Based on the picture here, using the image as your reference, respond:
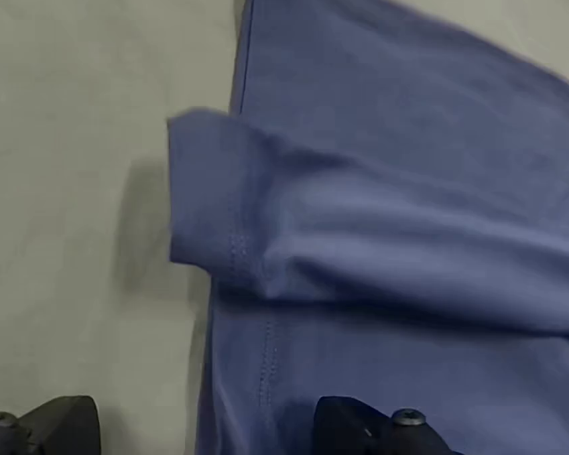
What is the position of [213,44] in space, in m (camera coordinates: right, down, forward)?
(-0.032, -0.090, 0.170)

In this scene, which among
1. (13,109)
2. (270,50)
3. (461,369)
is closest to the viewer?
(13,109)

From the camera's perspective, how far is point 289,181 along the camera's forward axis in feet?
0.48

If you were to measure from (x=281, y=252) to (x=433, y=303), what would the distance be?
2.49 inches

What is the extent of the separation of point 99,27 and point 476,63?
234 mm

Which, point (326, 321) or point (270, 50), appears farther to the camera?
point (270, 50)

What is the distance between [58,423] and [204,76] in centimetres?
14.6

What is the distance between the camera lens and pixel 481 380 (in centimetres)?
15.1

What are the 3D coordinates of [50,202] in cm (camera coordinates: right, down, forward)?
(-8.1, -0.9, 11.5)

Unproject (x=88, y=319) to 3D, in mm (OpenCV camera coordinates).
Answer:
(-59, 29, 103)

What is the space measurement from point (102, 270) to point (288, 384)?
0.07 m

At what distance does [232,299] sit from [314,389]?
0.161 feet

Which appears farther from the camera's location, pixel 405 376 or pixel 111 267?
pixel 405 376

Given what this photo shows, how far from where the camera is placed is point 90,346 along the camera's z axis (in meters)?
0.10

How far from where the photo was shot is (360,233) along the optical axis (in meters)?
0.14

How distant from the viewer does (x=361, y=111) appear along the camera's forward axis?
0.560 ft

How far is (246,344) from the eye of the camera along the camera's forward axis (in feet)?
0.37

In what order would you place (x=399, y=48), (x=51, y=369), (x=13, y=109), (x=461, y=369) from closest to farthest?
(x=51, y=369), (x=13, y=109), (x=461, y=369), (x=399, y=48)

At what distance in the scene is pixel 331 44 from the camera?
0.19m

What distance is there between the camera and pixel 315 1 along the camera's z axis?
8.27 inches

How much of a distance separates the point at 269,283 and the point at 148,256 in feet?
0.13

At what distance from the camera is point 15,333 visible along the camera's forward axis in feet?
0.31

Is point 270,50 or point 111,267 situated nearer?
point 111,267
